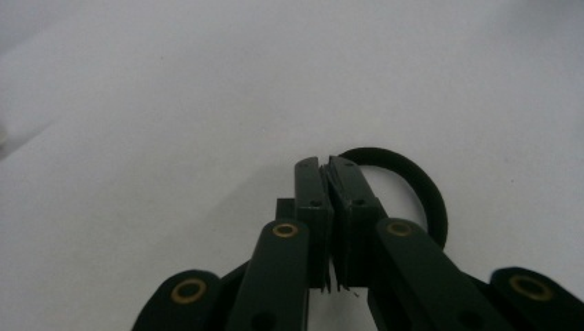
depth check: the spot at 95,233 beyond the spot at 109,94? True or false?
false
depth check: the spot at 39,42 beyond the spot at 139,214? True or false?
true
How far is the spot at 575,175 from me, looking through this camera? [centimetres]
12.2
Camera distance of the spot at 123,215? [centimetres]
10.8
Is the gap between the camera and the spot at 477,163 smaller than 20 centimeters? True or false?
true
